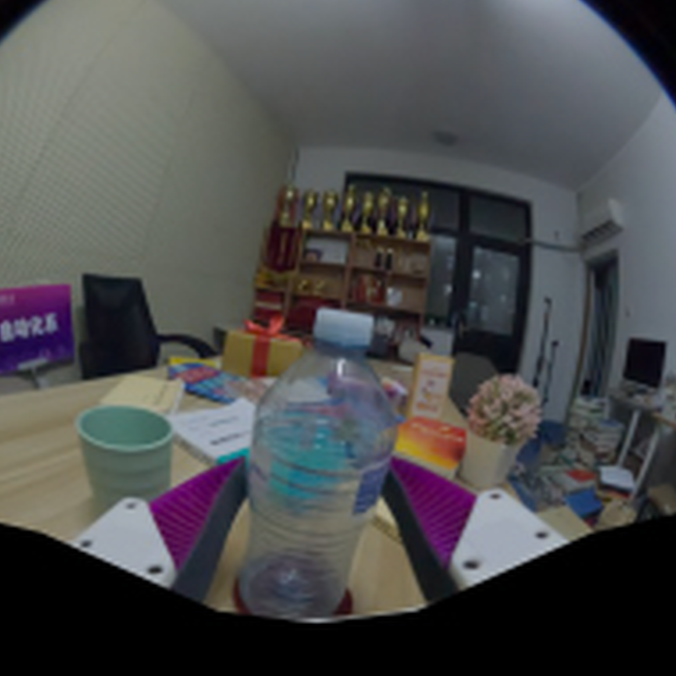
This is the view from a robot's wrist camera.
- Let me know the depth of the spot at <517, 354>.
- 3.22 metres
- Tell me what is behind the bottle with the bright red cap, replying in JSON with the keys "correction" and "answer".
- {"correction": "The bottle's cap is white or pale blue, not bright red.", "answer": "Behind it are books, boxes and a shelf topped with gold trophies."}
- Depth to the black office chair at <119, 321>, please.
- 1.33 metres
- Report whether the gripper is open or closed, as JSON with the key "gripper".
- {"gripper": "open"}
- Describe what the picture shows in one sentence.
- A gripper with purple ridged fingers is around a clear plastic bottle on a cluttered wooden table, in an office with a shelf of gold trophies in the background.
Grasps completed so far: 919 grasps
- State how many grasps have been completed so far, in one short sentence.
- So far, 919 grasps have been completed.
